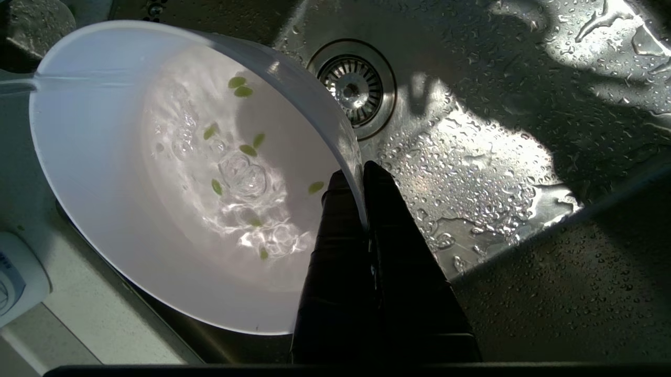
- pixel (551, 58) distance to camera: 12.0 inches.
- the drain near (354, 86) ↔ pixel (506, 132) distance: 6.6 inches.
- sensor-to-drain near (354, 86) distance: 15.1 inches.
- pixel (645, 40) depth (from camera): 10.8 inches.
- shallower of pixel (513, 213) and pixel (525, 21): Pixel (525, 21).
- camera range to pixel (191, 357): 14.4 inches.
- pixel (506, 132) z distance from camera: 13.5 inches.
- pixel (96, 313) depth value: 15.1 inches.
